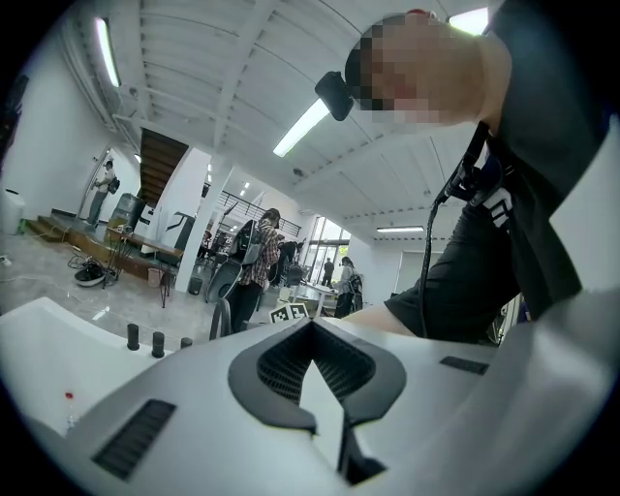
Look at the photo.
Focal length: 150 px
Which of pixel x=296, y=153 and pixel x=387, y=201 is at the front, depth-wise?
[A] pixel x=387, y=201 [B] pixel x=296, y=153
B
What is the distance between the camera and pixel x=349, y=136?
[A] 3.31 m [B] 1.70 m [C] 6.44 m
B
From where this photo was taken, how far away is pixel x=222, y=184?
[A] 4.98 m [B] 2.45 m
B
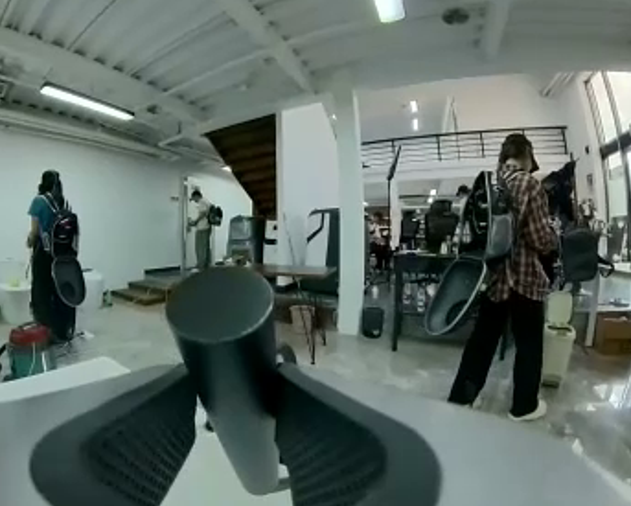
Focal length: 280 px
Which of pixel x=374, y=346 and pixel x=102, y=120 is at the front, depth-wise?
[A] pixel x=374, y=346 [B] pixel x=102, y=120
A
What is the distance between the camera and pixel x=100, y=247?
[A] 2.52 m [B] 3.69 m
B
From where this photo was taken, how far away is pixel x=435, y=23?
[A] 4.81 m [B] 3.16 m [C] 7.32 m [D] 2.07 m
D
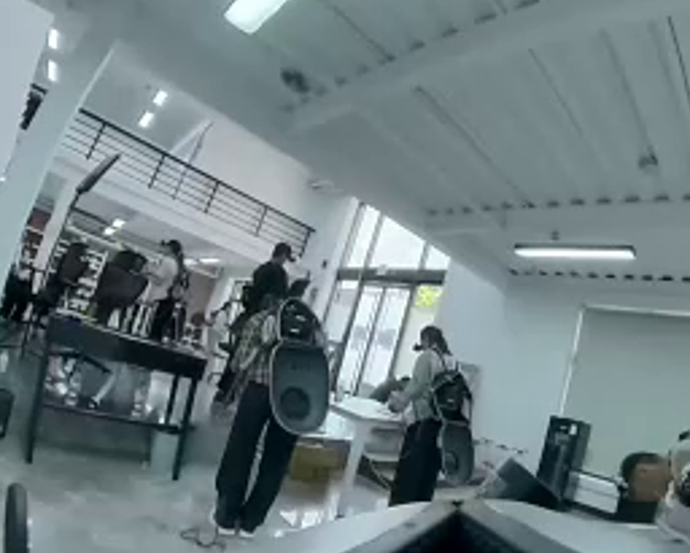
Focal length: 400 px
Which of pixel x=335, y=90 and pixel x=667, y=273 is at the front, depth-wise?
[A] pixel x=667, y=273 [B] pixel x=335, y=90
B
What is the distance between the camera and pixel x=629, y=384?
[A] 7.73 m [B] 3.87 m [C] 10.93 m [D] 5.47 m
B
From where this photo was taken, how far away is pixel x=669, y=120?
[A] 1.22 m [B] 0.57 m [C] 0.83 m [D] 1.79 m
D
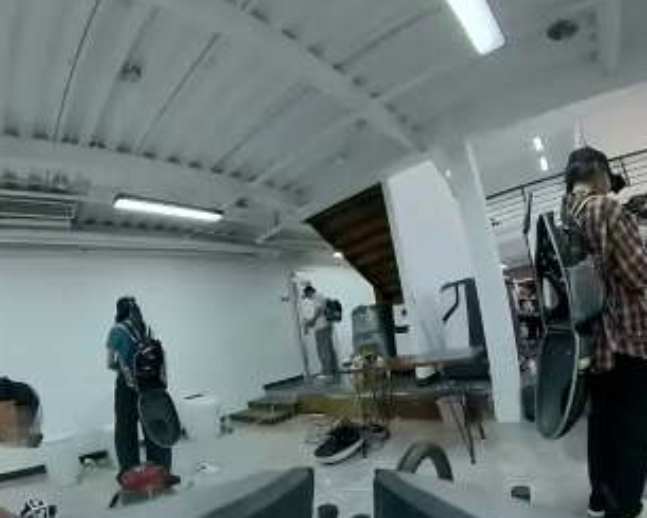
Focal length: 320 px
Which of pixel x=247, y=283 and pixel x=355, y=478 is at the front, depth-wise?
[A] pixel x=355, y=478 [B] pixel x=247, y=283
A
What is the distance between the camera and pixel x=217, y=92?
[A] 2.33 m [B] 3.42 m [C] 5.03 m [D] 7.40 m
A
From where this photo was taken, how far away is pixel x=433, y=406?
[A] 2.70 m [B] 4.53 m [C] 7.60 m [D] 1.61 m
A
